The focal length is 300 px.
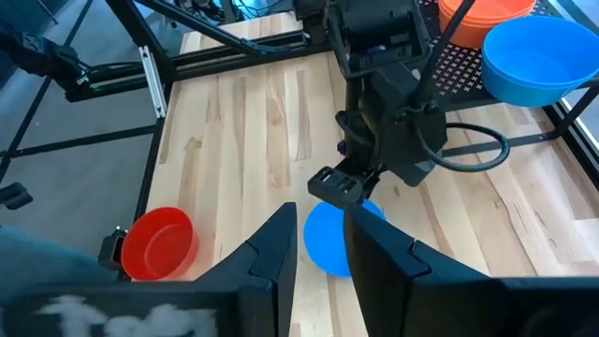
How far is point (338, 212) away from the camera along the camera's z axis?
1.516ft

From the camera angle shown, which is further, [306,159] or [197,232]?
[306,159]

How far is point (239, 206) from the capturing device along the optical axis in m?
0.529

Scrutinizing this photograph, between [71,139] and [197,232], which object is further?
[71,139]

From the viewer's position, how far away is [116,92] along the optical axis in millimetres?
758

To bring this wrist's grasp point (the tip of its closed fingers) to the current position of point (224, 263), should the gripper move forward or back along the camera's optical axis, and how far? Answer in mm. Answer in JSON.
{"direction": "back", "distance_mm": 45}

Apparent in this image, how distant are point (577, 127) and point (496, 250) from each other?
0.247 m

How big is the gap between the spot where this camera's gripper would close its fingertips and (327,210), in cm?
35.5

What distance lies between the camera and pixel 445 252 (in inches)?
17.00

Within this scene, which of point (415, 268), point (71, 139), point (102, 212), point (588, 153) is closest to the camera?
point (415, 268)

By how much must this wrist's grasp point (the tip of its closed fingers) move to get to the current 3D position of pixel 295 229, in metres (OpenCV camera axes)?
(-0.011, 0.000, -0.021)

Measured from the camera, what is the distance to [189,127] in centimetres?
64.7

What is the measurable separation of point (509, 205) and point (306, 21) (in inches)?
19.98

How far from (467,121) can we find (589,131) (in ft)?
0.556

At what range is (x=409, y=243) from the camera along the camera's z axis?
0.074 m

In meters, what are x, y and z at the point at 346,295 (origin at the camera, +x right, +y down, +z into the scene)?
(0.069, 0.180, 0.425)

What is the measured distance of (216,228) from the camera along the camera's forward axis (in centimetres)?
51.4

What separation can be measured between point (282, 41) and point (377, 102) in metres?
0.526

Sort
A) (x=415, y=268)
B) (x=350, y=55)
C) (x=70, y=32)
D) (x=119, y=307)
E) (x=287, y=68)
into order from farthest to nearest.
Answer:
(x=70, y=32) → (x=287, y=68) → (x=350, y=55) → (x=415, y=268) → (x=119, y=307)

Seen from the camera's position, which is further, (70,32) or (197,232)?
(70,32)

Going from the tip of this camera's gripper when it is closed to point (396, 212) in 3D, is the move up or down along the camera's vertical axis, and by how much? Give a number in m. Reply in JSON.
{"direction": "down", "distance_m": 0.053}

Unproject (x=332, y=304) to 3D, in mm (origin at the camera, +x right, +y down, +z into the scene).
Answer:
(49, 192, 423)

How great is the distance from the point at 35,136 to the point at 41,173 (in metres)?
0.380

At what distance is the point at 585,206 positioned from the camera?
0.429 m

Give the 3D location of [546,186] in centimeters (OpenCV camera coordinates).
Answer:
(37.4, 3.1, 45.3)

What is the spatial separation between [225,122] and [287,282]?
59.5 centimetres

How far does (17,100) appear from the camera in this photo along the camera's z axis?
89.72 inches
